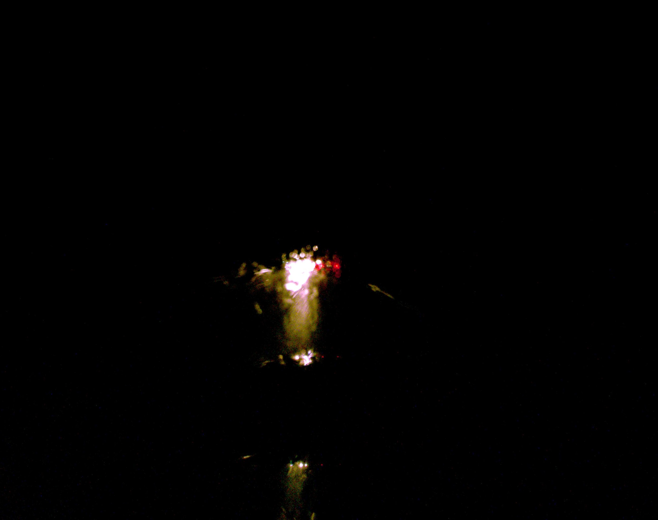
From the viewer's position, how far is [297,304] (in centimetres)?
833

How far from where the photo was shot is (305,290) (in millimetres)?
12143

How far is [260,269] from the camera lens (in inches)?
1585

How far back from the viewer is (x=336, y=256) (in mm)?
23361

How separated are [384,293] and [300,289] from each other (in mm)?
4495

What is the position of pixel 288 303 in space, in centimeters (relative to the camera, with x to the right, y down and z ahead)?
(-160, 156, 869)

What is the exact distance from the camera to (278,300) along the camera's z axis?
936cm

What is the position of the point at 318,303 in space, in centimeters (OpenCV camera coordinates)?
(-52, 152, 846)

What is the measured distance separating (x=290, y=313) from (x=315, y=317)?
80 cm

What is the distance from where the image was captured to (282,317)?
6579 millimetres

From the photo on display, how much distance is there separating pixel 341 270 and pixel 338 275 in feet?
2.20

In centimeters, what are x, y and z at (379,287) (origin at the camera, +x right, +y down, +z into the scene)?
(225, 140, 1216)

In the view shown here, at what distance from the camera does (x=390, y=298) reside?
9.15 metres

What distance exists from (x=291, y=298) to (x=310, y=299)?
1.06m

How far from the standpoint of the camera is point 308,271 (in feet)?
107

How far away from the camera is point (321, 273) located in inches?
920
